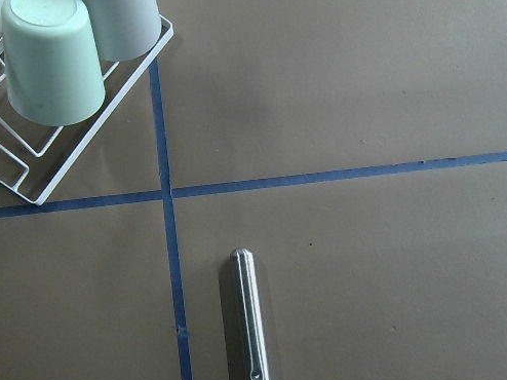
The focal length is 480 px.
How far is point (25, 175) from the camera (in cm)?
45.9
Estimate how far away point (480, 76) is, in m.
0.51
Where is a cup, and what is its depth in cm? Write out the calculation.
Location: (54, 86)
Edge pixels: (6, 57), (96, 51)
Span in the image = √((96 − 6)² + (57 − 51)²) = 90 px
Actual span ≈ 6.3 cm
Distance from the camera = focal length × actual span / span in the image = 480 × 6.3 / 90 = 33.6 cm
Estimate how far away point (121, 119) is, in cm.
47.9
